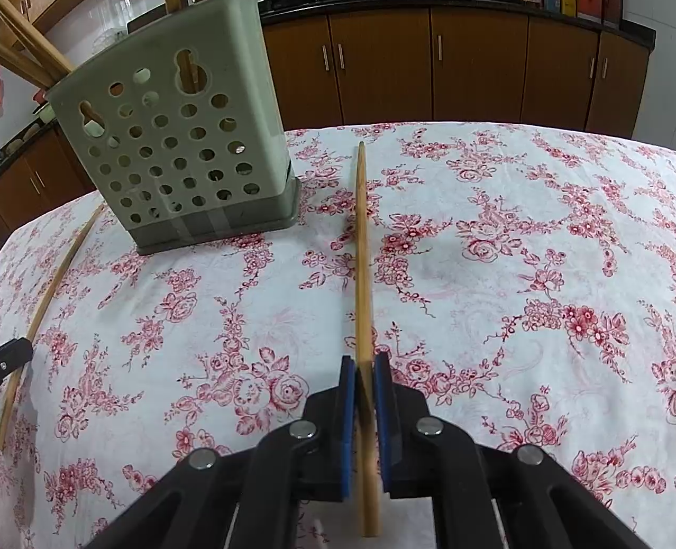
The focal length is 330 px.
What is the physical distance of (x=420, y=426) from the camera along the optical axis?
76mm

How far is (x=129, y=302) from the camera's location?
0.183m

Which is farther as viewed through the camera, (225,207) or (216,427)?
(225,207)

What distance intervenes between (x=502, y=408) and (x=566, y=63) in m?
1.567

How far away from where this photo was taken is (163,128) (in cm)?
14.6

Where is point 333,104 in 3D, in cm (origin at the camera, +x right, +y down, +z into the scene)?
(-3.0, -69.9, 121.4)

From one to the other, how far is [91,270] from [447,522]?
0.964 feet

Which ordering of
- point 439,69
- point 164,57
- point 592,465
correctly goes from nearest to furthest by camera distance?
point 592,465 < point 164,57 < point 439,69

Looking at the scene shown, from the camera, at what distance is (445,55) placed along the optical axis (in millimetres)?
1021

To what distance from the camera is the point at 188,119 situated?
0.474ft

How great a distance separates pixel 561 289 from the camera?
0.460 ft

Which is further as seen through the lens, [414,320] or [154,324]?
[154,324]

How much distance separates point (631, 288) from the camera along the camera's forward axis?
13.0cm

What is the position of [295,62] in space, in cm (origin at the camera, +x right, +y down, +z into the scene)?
(-18.1, -83.0, 107.4)

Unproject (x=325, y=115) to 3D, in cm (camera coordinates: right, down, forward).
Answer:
(-6.4, -66.6, 124.9)

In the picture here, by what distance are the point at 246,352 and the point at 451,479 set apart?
112 millimetres

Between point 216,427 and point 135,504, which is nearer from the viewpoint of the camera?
point 135,504

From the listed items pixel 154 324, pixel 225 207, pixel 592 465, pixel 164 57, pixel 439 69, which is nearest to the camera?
pixel 592 465

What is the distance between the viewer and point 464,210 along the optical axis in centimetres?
19.2

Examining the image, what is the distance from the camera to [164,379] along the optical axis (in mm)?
141

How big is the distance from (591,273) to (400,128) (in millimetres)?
213

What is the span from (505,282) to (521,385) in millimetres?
57

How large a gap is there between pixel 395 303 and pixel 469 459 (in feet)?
0.309
